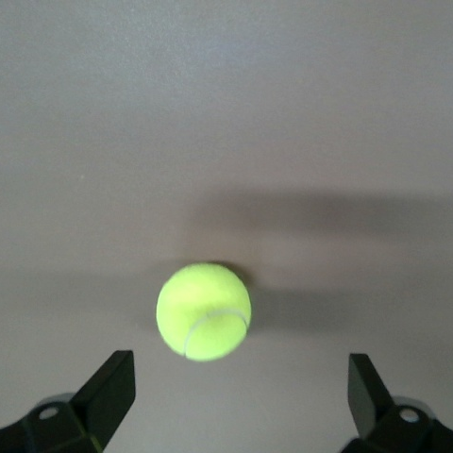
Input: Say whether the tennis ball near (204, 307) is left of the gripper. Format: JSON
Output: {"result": true}
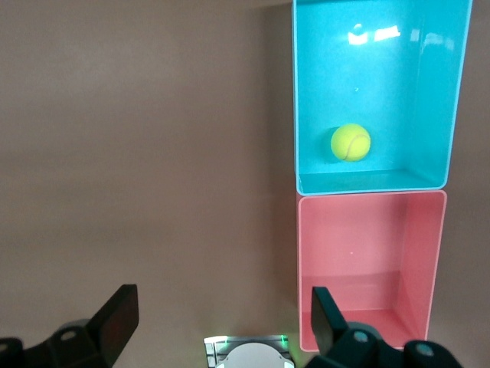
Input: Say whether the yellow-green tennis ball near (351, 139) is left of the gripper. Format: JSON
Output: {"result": false}
